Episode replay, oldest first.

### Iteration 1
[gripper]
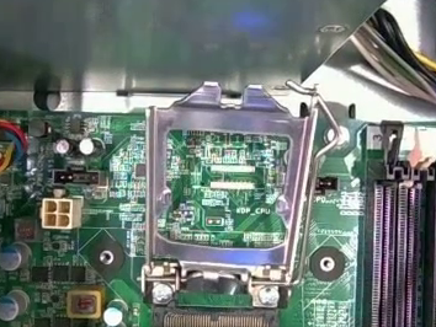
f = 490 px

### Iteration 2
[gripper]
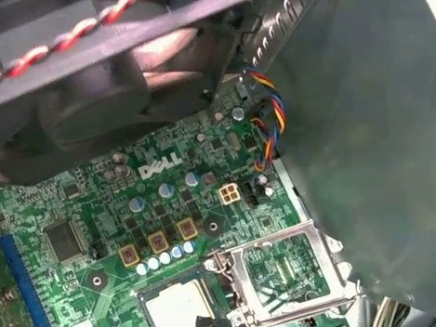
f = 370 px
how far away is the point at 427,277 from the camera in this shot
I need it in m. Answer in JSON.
{"estimate_m": 0.14}
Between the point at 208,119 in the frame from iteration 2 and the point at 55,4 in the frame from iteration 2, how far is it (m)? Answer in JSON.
{"estimate_m": 0.15}
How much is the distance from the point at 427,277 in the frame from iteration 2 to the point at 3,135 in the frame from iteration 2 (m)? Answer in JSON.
{"estimate_m": 0.16}
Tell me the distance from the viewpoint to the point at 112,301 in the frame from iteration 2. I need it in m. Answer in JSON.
{"estimate_m": 0.21}
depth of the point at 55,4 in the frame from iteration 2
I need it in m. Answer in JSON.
{"estimate_m": 0.08}
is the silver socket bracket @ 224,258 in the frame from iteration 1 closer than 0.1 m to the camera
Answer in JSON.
{"estimate": false}
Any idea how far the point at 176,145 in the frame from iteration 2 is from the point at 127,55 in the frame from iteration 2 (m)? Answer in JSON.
{"estimate_m": 0.11}
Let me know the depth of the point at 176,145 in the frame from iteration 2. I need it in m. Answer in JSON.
{"estimate_m": 0.22}
